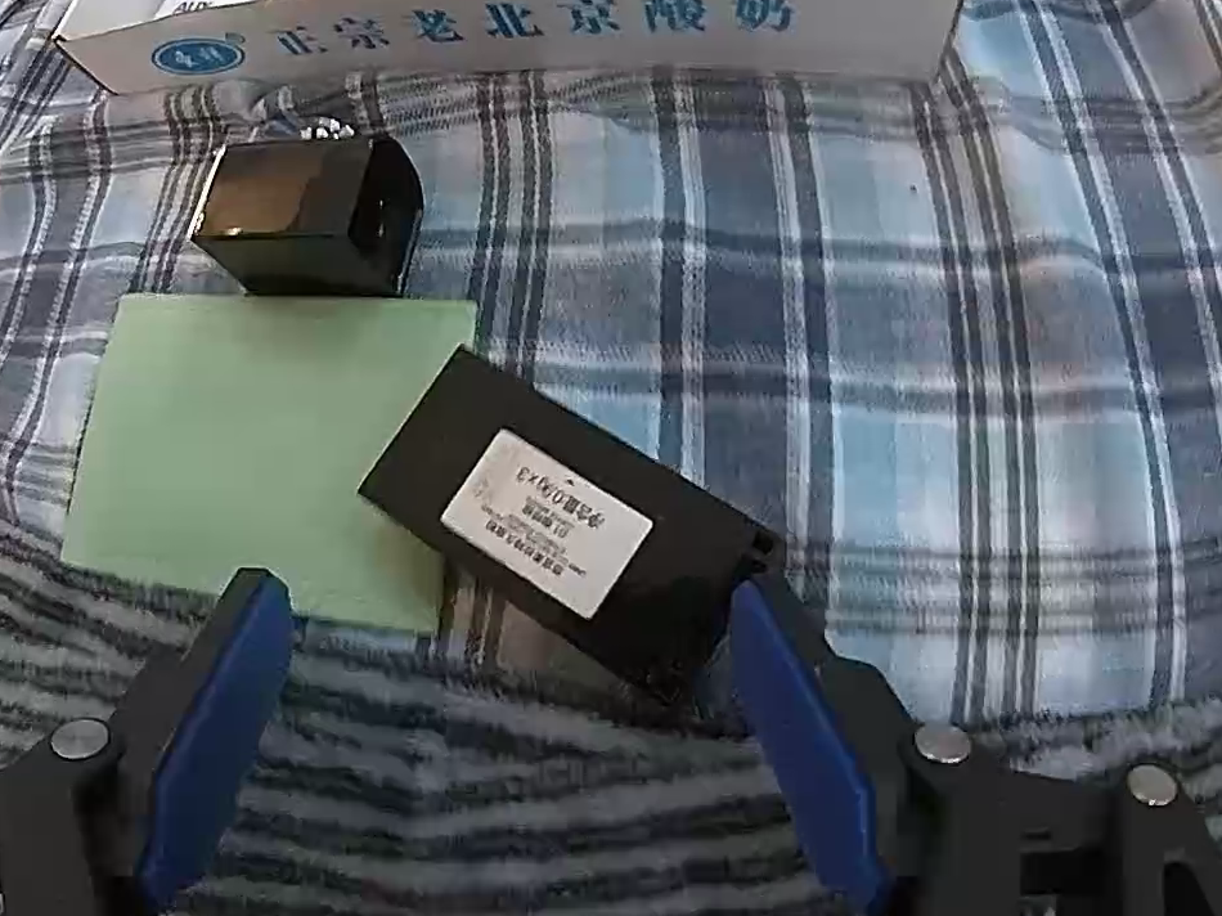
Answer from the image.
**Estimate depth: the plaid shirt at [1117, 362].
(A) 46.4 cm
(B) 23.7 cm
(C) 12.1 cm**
C

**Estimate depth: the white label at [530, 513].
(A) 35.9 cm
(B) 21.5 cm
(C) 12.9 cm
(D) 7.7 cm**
C

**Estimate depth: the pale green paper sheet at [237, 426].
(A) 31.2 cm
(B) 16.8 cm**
B

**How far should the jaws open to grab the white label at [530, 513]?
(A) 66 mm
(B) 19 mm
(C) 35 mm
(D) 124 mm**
B

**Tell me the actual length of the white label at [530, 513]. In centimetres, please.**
3.1 cm

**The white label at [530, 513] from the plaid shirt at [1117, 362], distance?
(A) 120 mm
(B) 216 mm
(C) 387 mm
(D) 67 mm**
A

